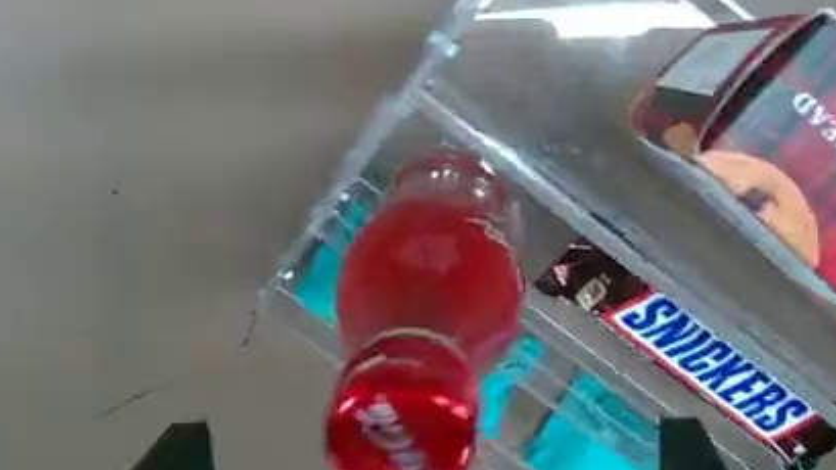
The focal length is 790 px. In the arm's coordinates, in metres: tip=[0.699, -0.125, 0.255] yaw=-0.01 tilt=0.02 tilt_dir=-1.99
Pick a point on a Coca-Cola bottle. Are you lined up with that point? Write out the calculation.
Coca-Cola bottle: at (418, 313)
Spot straight below the gripper: (443, 425)
Error right in the image: about -0.007 m
Error up in the image: about 0.013 m
Image right, in the arm's axes = (cos(yaw), sin(yaw)) = (cos(-0.01), sin(-0.01)) = (1.000, -0.010)
Image up, in the arm's axes = (-sin(yaw), cos(yaw)) = (0.010, 1.000)
Move = error right * image right + error up * image up = -0.007 * (1.000, -0.010) + 0.013 * (0.010, 1.000) = (-0.007, 0.013) m
New position = tip + move = (0.699, -0.125) + (-0.007, 0.013) = (0.692, -0.112) m
Length of the move = sqrt((-0.007)^2 + 0.013^2) = 0.015 m
Lined up (within 0.02 m)? 0.015 < 0.02, so yes
